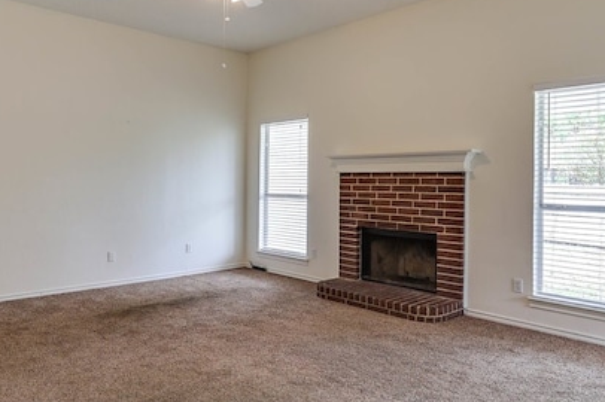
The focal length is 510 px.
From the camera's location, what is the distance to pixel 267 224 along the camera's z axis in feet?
22.2

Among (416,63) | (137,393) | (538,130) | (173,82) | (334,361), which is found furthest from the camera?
(173,82)

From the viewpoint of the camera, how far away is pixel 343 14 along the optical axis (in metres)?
5.33

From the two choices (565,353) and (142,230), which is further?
(142,230)

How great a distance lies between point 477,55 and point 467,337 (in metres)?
2.42

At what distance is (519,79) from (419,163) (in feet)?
3.71

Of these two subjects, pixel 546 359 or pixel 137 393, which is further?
pixel 546 359

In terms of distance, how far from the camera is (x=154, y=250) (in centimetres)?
597

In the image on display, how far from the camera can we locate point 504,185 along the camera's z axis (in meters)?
4.50

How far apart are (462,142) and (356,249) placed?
5.27 ft

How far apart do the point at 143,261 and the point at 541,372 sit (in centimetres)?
421

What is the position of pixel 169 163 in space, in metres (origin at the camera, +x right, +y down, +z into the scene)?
(-1.62, -0.46, 6.09)

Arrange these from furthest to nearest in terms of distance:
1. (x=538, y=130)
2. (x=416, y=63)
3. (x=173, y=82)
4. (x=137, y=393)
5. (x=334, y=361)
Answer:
(x=173, y=82) → (x=416, y=63) → (x=538, y=130) → (x=334, y=361) → (x=137, y=393)

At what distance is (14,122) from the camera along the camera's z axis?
479 cm

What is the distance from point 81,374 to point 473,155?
359 centimetres

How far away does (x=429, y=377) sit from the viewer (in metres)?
3.19

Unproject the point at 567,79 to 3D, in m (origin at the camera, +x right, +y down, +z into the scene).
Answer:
(2.01, -0.93, 4.11)

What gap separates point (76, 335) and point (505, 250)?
3.55 metres

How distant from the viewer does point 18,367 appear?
3109mm

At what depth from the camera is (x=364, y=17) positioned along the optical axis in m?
5.44

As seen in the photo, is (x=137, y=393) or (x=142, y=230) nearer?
(x=137, y=393)

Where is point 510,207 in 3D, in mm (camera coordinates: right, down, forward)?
(1730, 56, 4467)

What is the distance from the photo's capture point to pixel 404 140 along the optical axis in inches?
206
